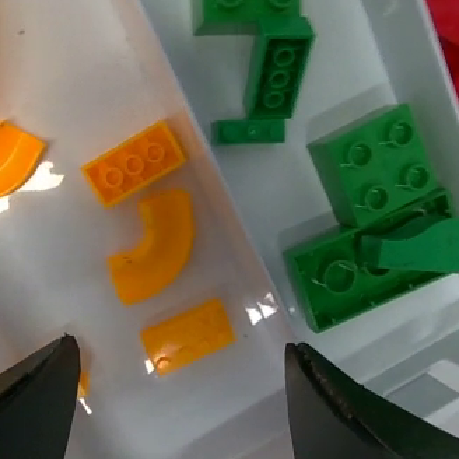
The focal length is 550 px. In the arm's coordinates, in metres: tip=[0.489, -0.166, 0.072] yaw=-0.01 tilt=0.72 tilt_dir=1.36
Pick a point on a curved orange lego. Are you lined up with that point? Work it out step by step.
Curved orange lego: pixel (143, 269)
Spot straight below the gripper: (161, 307)
Error right in the image ≈ -0.006 m
Error up in the image ≈ 0.015 m
Image right, in the arm's axes = (cos(yaw), sin(yaw)) = (cos(-0.01), sin(-0.01)) = (1.000, -0.010)
Image up, in the arm's axes = (-sin(yaw), cos(yaw)) = (0.010, 1.000)
Move = error right * image right + error up * image up = -0.006 * (1.000, -0.010) + 0.015 * (0.010, 1.000) = (-0.006, 0.015) m
Goal = tip + move = (0.489, -0.166) + (-0.006, 0.015) = (0.483, -0.151) m
Distance to move = sqrt((-0.006)^2 + 0.015^2) = 0.016 m
Lined up (within 0.02 m)? 0.016 < 0.02, so yes
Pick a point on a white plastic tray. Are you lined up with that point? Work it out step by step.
White plastic tray: pixel (178, 458)
Spot straight below the gripper: (161, 307)
Error right in the image ≈ 0.008 m
Error up in the image ≈ -0.063 m
Image right, in the arm's axes = (cos(yaw), sin(yaw)) = (cos(-0.01), sin(-0.01)) = (1.000, -0.010)
Image up, in the arm's axes = (-sin(yaw), cos(yaw)) = (0.010, 1.000)
Move = error right * image right + error up * image up = 0.008 * (1.000, -0.010) + (-0.063) * (0.010, 1.000) = (0.007, -0.063) m
Goal = tip + move = (0.489, -0.166) + (0.007, -0.063) = (0.496, -0.229) m
Distance to move = sqrt(0.007^2 + (-0.063)^2) = 0.063 m
Lined up (within 0.02 m)? 0.063 >= 0.02, so no
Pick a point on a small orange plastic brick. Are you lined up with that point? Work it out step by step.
Small orange plastic brick: pixel (153, 153)
Spot straight below the gripper: (161, 307)
Error right in the image ≈ -0.004 m
Error up in the image ≈ 0.055 m
Image right, in the arm's axes = (cos(yaw), sin(yaw)) = (cos(-0.01), sin(-0.01)) = (1.000, -0.010)
Image up, in the arm's axes = (-sin(yaw), cos(yaw)) = (0.010, 1.000)
Move = error right * image right + error up * image up = -0.004 * (1.000, -0.010) + 0.055 * (0.010, 1.000) = (-0.003, 0.055) m
Goal = tip + move = (0.489, -0.166) + (-0.003, 0.055) = (0.486, -0.111) m
Distance to move = sqrt((-0.003)^2 + 0.055^2) = 0.055 m
Lined up (within 0.02 m)? 0.055 >= 0.02, so no
